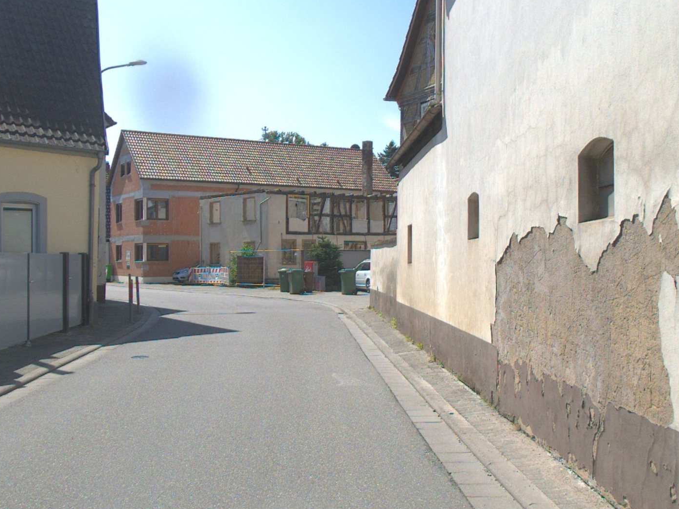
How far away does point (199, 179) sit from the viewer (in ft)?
183

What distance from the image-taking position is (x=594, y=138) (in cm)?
516

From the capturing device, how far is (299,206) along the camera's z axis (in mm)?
51092

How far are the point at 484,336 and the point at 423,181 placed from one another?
16.5 ft

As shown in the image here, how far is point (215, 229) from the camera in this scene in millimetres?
50190

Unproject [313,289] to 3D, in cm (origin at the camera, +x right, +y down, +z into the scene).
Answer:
(-124, 158, 3739)

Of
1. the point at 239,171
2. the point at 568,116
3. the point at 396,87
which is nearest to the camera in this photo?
the point at 568,116

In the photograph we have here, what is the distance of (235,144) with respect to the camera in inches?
2406

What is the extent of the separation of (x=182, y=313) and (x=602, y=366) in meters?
17.5

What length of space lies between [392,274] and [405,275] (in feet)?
12.8

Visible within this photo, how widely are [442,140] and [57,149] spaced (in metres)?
9.94

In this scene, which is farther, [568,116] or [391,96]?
[391,96]

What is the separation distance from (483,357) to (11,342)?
8298 mm

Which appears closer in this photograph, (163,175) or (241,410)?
(241,410)

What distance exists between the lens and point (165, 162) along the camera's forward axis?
183ft

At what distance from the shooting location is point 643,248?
14.5 ft

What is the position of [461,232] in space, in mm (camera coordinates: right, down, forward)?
(1505, -259, 9813)

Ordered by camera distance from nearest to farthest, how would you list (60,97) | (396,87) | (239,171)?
(60,97), (396,87), (239,171)

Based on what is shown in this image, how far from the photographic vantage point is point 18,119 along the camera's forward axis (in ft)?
56.4

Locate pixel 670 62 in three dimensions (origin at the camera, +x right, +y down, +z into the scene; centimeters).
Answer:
(169, -93, 406)

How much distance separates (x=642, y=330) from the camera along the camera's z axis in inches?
175

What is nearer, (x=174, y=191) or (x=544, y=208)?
(x=544, y=208)

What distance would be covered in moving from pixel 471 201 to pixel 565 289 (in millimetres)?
3518
